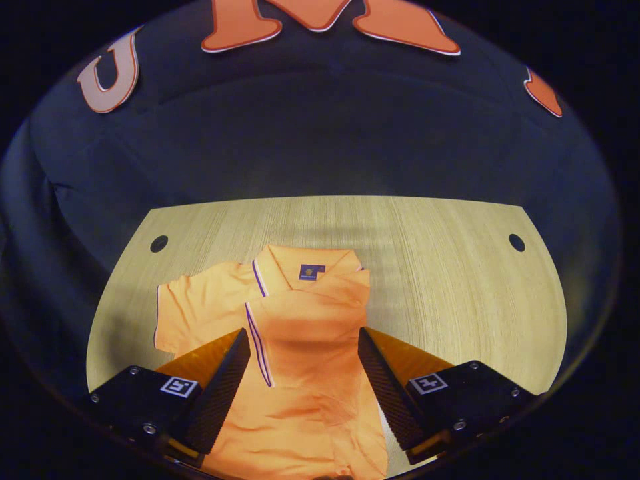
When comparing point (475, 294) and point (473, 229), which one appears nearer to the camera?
point (475, 294)

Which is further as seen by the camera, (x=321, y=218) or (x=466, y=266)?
(x=321, y=218)

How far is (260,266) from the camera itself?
1.126 feet

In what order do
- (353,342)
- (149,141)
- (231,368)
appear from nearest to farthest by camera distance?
(231,368), (353,342), (149,141)

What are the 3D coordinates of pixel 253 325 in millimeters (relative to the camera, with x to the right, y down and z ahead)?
(-93, 138, 273)

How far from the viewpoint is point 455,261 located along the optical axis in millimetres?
337

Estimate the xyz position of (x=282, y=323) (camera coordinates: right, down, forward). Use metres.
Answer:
(-0.050, 0.131, 0.274)

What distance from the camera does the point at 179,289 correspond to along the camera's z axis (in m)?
0.317

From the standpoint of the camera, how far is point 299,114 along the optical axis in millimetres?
285

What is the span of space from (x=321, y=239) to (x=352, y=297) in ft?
0.459

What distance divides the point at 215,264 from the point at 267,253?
0.338ft

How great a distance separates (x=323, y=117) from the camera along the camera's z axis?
291mm

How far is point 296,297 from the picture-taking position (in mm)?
301

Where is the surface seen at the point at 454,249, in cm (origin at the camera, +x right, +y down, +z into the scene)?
(26.0, 1.9, 35.4)

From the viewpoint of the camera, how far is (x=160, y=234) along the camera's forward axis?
1.368ft

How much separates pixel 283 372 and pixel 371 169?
414 mm

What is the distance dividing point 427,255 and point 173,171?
22.25 inches

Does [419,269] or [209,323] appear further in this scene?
[419,269]

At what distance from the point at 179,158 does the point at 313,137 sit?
0.927 feet

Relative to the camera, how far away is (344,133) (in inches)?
12.53

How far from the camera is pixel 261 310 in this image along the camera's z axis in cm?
28.9

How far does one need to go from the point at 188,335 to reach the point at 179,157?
1.290ft

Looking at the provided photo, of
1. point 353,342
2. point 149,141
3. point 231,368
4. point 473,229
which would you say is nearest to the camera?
point 231,368
